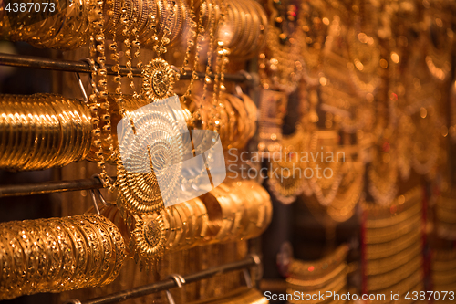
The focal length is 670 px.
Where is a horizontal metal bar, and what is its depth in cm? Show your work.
Position in the image: (171, 282)
Endpoints: (65, 302), (258, 260)
Apparent size = √((258 - 65)² + (302 - 260)²) = 198 px
Actual size ≈ 14.0 cm
Distance = focal length · actual size / apparent size = 670 · 14.0 / 198 = 47.4 cm
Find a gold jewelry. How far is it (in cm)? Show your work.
Position in the image: (158, 80)
Endpoints: (156, 100), (160, 58)
Apparent size = √((160 - 156)² + (100 - 58)²) = 42 px
Actual size ≈ 2.9 cm
Distance = focal length · actual size / apparent size = 670 · 2.9 / 42 = 46.3 cm
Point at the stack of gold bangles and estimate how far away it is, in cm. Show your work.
Position in the image: (196, 221)
Endpoints: (125, 237), (271, 204)
Apparent size = √((271 - 125)² + (237 - 204)²) = 150 px
Actual size ≈ 11.1 cm
Distance = focal length · actual size / apparent size = 670 · 11.1 / 150 = 49.6 cm
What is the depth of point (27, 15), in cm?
39.5
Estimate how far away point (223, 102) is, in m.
0.518
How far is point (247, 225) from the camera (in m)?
0.524
